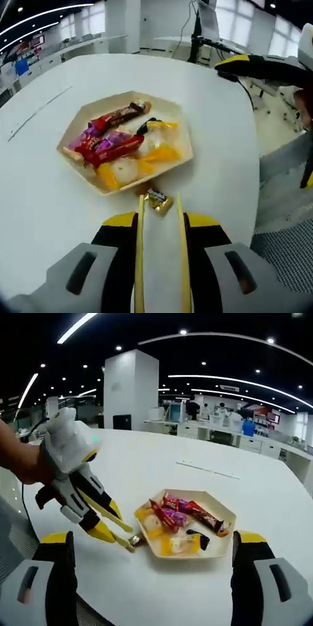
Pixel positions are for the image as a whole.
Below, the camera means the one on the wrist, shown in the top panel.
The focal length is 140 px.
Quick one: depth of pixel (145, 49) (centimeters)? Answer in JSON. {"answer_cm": 388.3}
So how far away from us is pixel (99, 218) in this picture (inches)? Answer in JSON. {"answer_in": 5.9}
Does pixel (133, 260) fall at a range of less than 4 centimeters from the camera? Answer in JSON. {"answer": false}
